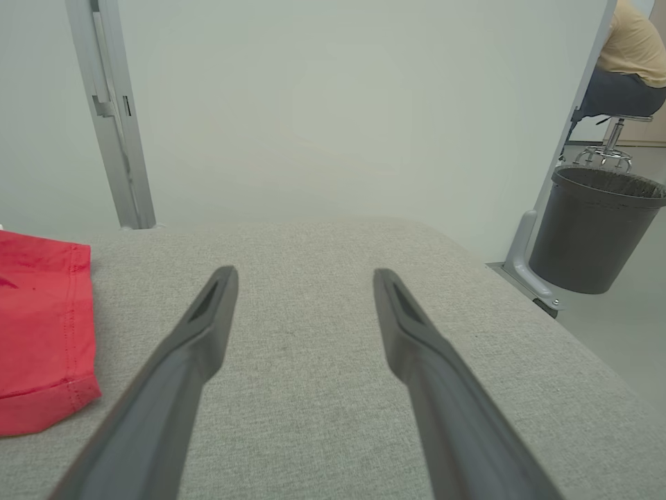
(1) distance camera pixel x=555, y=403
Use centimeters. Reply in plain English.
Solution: Measured from the camera, pixel x=555, y=403 is 25.1 cm away.
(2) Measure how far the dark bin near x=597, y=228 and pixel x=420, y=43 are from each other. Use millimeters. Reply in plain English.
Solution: The straight-line distance between the dark bin near x=597, y=228 and pixel x=420, y=43 is 707 mm.
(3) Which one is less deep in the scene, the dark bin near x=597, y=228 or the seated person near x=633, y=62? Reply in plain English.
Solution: Out of the dark bin near x=597, y=228 and the seated person near x=633, y=62, closest to the camera is the dark bin.
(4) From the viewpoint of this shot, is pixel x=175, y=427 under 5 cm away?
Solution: no
